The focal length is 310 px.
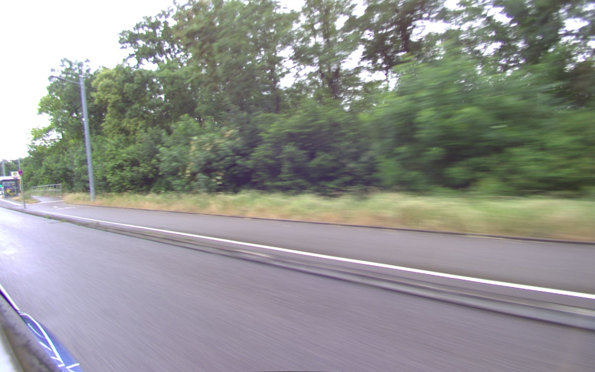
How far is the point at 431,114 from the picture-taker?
8.65 m

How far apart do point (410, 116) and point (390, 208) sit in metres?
3.05

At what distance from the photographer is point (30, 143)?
55.9m

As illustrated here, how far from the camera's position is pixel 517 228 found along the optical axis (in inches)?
239

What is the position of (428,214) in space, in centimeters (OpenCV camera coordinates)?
(318, 68, 725)

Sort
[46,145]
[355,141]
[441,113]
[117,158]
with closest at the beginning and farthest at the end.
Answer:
[441,113], [355,141], [117,158], [46,145]

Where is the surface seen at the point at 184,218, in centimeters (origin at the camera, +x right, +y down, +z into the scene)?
(-410, 122, 1172)

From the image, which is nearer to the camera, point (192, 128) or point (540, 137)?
point (540, 137)

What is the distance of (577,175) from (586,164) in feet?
1.03

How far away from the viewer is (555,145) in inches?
330

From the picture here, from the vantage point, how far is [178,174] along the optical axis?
1716 cm

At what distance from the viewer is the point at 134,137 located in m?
24.6

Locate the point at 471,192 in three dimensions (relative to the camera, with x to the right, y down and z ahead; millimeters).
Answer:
(5397, 224, 9345)

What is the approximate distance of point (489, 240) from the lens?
5885mm

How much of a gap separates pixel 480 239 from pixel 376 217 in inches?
97.0

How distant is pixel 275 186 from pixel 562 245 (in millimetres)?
9860

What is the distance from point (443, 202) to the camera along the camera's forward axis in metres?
7.24

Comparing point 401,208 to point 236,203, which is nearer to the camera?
point 401,208

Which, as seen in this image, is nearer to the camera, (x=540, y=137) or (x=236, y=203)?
(x=540, y=137)

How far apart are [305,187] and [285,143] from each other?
2.00 metres

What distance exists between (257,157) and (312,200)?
4638mm

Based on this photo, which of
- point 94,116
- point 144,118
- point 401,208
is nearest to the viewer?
point 401,208

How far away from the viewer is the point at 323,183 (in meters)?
13.1
